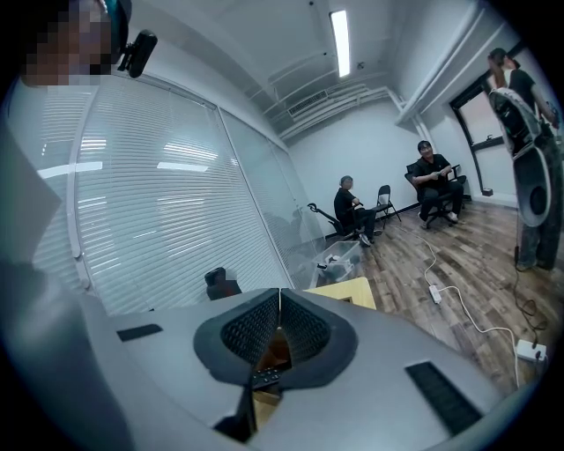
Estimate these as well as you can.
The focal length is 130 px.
Say which is nearer to the lens: point 174,269 or point 270,119.

Point 174,269

need distance point 334,142 to point 270,119
Answer in meters.

Approx. 1.51m

Could you tell me how far apart point 315,274 and point 241,195 really are? Answer in meters.

Approx. 1.36m

